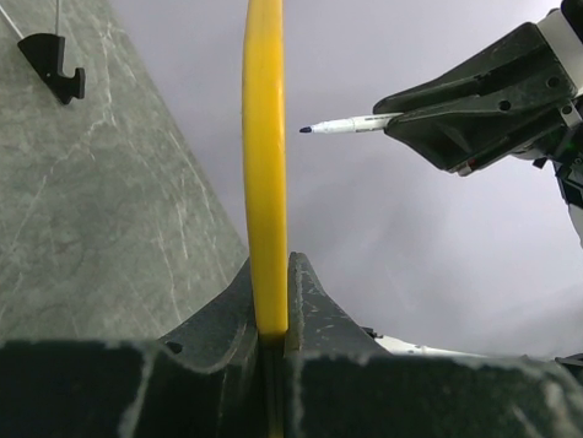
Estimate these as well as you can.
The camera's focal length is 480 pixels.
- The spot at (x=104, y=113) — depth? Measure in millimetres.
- 560 millimetres
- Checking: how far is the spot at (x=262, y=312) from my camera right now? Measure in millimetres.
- 88 millimetres
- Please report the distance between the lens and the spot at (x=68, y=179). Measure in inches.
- 17.4 inches
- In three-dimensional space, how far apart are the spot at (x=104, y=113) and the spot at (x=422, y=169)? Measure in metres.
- 0.459 metres
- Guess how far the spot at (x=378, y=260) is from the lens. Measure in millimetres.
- 778 millimetres
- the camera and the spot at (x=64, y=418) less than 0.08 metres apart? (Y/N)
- Y
